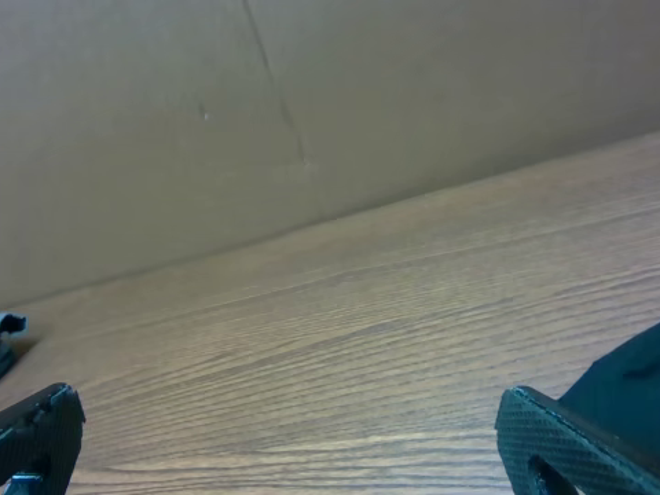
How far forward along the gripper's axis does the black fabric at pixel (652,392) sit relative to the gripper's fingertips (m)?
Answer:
Around 0.122 metres to go.
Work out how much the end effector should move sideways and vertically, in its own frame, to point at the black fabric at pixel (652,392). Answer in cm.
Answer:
Aligning the claw with the black fabric at pixel (652,392) in gripper coordinates takes 20.5 centimetres to the right and 10.8 centimetres down.
